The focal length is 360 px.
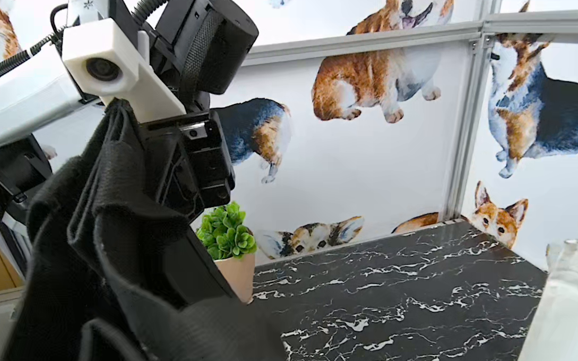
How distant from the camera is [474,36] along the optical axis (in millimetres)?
834

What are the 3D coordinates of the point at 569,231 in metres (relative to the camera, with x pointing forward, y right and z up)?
(0.702, 0.536, -0.096)

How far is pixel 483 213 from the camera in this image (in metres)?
0.900

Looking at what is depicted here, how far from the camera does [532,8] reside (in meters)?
0.743

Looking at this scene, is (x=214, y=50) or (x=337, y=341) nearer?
(x=214, y=50)

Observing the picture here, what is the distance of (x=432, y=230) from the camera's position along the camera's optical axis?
893mm

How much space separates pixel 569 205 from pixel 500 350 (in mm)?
319

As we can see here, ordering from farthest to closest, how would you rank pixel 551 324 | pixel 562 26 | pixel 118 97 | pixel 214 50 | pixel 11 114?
pixel 562 26 → pixel 551 324 → pixel 11 114 → pixel 214 50 → pixel 118 97

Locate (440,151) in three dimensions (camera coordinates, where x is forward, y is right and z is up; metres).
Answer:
(0.937, 0.378, 0.061)

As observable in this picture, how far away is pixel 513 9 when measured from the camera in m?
0.782

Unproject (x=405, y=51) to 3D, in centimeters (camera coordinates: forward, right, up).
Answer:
(82.8, 24.7, 25.0)

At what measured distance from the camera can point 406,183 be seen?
941 mm

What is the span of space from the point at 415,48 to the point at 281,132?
0.336 metres

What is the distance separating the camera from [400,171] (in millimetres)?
925

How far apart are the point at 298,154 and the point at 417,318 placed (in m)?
0.408

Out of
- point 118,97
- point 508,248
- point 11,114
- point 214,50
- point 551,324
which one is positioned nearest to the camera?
point 118,97

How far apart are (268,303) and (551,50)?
68.7cm

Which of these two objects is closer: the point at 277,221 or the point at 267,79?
the point at 267,79

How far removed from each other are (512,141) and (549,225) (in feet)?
0.592

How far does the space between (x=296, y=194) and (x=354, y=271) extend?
219mm

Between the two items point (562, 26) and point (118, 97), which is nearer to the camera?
point (118, 97)

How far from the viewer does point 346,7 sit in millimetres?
760

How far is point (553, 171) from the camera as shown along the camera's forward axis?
2.392 feet
